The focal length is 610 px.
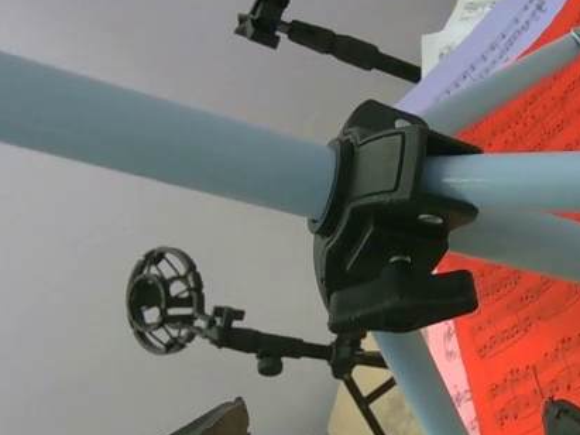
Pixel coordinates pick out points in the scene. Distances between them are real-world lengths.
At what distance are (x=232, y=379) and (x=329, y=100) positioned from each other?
35.9 cm

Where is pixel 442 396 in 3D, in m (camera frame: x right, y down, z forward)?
(0.046, 0.055, 0.180)

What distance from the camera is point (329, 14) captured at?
713 millimetres

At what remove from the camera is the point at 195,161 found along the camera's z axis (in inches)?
5.83

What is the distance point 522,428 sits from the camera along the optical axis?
34.7 cm

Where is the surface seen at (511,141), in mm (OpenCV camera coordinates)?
(164, -57, 439)

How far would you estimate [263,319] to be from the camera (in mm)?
764

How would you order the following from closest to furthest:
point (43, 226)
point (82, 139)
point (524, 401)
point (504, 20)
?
1. point (82, 139)
2. point (524, 401)
3. point (504, 20)
4. point (43, 226)

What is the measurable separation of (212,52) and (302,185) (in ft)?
1.911

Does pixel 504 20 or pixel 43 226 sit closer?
pixel 504 20

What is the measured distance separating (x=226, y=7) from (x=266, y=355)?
15.08 inches

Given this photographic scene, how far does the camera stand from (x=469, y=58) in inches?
20.19

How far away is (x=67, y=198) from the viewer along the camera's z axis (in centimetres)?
70.6

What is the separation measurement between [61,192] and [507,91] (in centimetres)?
57.7

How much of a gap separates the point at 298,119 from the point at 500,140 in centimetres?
32.0

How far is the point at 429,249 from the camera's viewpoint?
0.146m

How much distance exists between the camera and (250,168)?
0.491 ft

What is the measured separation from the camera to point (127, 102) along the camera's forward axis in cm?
14.5

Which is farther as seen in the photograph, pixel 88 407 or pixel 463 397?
pixel 88 407

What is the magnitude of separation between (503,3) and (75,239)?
0.501 m

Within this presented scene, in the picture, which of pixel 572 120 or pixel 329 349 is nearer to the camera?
pixel 572 120

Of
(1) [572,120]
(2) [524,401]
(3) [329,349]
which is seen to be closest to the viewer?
(2) [524,401]

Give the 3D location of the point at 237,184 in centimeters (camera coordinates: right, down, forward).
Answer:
(-1.2, -0.8, 15.1)
